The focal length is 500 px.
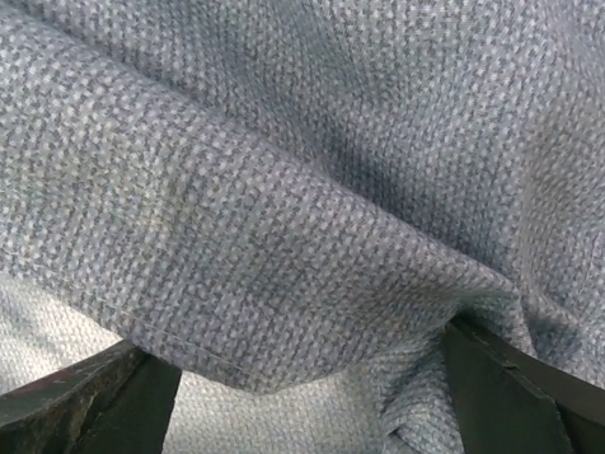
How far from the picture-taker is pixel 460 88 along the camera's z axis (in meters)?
0.11

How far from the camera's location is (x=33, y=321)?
0.650 feet

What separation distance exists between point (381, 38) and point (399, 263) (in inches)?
2.00

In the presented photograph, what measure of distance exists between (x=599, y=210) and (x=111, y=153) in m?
0.12

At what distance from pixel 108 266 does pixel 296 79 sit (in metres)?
0.06

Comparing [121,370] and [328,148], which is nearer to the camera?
[121,370]

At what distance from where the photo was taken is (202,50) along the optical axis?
11.6 cm

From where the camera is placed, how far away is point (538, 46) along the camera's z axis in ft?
0.36

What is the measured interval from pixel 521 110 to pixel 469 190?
0.02 metres

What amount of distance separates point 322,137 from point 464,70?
0.122 feet

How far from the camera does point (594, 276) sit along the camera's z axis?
0.13 metres

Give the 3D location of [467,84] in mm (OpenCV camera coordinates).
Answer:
(37, -32, 113)

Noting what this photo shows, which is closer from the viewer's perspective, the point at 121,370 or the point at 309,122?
the point at 121,370

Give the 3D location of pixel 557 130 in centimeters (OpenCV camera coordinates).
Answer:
(5.9, -2.3, 11.4)

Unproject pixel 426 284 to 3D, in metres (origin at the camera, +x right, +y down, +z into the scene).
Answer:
(0.028, 0.013, 0.112)

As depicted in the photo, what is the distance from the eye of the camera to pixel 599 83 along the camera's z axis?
4.58 inches

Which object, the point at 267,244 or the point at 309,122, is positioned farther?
the point at 309,122

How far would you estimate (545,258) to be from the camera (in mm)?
130

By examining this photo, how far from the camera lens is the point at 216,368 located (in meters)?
0.11

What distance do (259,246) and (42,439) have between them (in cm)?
5.1

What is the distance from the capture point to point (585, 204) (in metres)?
0.13
